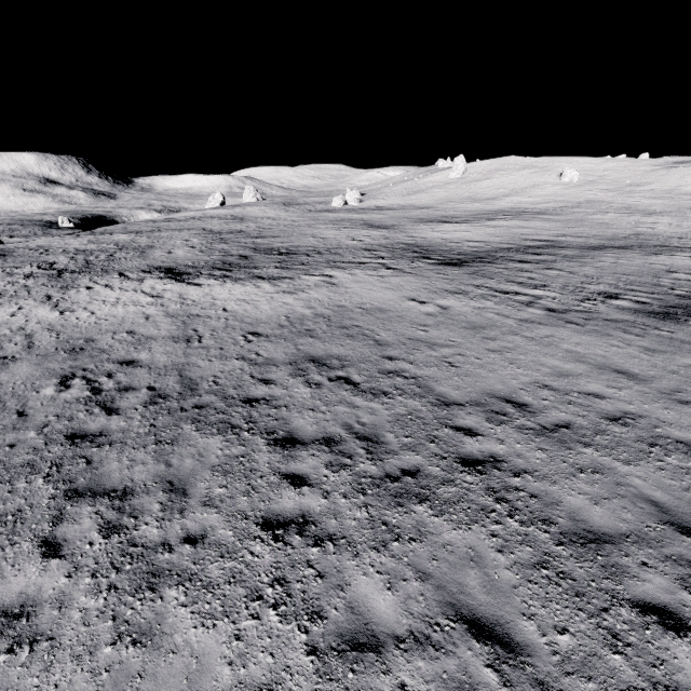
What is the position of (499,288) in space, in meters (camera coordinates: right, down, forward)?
(8.37, -3.08, 18.80)

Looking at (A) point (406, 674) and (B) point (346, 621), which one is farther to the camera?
(B) point (346, 621)

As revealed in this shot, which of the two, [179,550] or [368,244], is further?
[368,244]

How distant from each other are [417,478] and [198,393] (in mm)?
6601

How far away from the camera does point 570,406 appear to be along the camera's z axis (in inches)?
352

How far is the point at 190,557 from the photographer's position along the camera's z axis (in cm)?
554

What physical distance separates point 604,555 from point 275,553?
516 centimetres

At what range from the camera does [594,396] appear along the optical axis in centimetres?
930

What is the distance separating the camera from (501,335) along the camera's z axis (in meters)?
13.2

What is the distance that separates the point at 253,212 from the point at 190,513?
69.7m

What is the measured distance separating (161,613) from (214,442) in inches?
142

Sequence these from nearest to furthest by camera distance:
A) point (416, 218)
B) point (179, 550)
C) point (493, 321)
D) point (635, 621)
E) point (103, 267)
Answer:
point (635, 621) → point (179, 550) → point (493, 321) → point (103, 267) → point (416, 218)

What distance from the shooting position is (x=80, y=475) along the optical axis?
7.21 meters

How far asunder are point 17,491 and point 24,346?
9.32m

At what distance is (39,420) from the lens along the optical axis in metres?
9.00

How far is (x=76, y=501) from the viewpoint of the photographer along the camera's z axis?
6.61 m

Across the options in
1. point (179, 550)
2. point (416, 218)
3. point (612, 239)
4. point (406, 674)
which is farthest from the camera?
point (416, 218)

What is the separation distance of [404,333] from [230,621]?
10592mm

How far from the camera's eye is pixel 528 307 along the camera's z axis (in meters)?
16.0

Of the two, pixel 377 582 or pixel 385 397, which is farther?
pixel 385 397

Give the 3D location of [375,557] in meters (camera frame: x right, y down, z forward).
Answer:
(0.47, 3.35, 5.46)

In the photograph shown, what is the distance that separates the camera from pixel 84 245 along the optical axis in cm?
3650

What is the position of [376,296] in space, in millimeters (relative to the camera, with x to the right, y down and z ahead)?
(1616, -2579, 18141)
